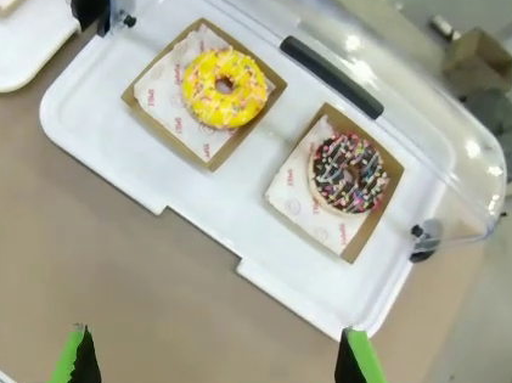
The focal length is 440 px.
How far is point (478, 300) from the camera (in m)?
1.454
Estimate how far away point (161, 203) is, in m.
0.456
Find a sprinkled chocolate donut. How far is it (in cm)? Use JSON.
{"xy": [347, 175], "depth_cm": 49.1}
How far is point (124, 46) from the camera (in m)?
0.493
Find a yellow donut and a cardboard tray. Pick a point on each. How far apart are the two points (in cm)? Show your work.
Yellow donut: pixel (218, 108), depth ≈ 46.6 cm
Cardboard tray: pixel (128, 96), depth ≈ 46.3 cm
Gap in the image plane ≈ 9.8 cm
Depth gap = 46.6 − 46.3 = 0.3 cm
Distance = √(gap in the image plane² + depth gap²) = √(9.8² + 0.3²) = 9.8 cm
